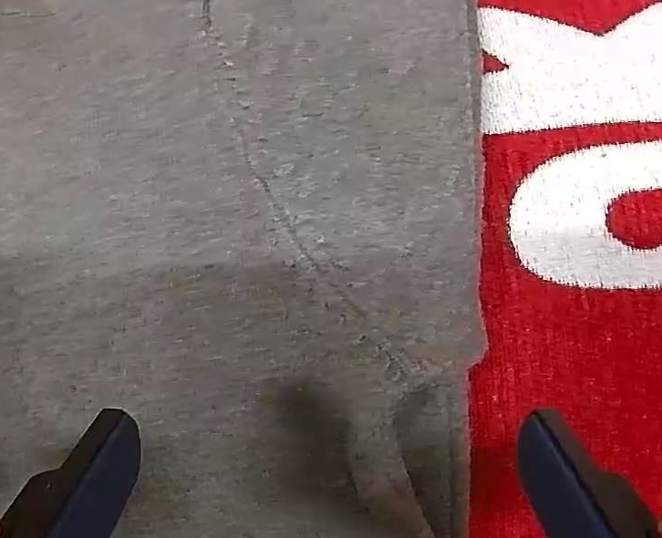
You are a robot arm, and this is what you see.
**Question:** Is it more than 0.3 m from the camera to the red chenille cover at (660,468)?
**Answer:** No

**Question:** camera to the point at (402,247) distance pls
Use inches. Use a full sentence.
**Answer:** The depth of the point at (402,247) is 6.7 in.

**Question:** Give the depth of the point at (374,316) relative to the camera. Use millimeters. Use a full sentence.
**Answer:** From the lens, the point at (374,316) is about 168 mm away.

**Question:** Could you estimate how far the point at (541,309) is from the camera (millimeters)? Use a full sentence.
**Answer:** The point at (541,309) has a depth from the camera of 204 mm.

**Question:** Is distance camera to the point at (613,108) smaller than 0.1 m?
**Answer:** No

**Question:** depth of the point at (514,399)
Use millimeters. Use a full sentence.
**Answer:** The distance between the lens and the point at (514,399) is 203 mm.

